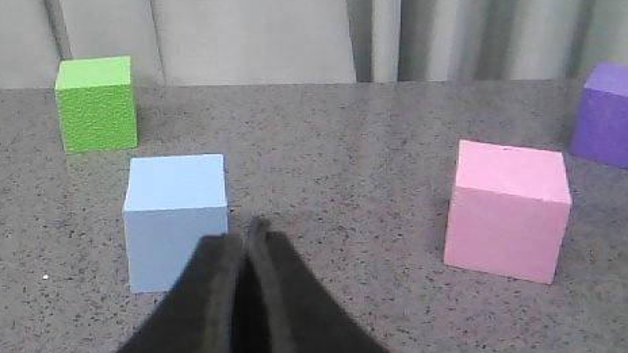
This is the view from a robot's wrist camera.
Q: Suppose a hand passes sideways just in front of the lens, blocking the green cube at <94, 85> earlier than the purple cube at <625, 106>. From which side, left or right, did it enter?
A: left
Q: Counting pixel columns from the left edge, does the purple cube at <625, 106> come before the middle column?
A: no
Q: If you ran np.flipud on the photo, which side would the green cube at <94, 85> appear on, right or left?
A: left
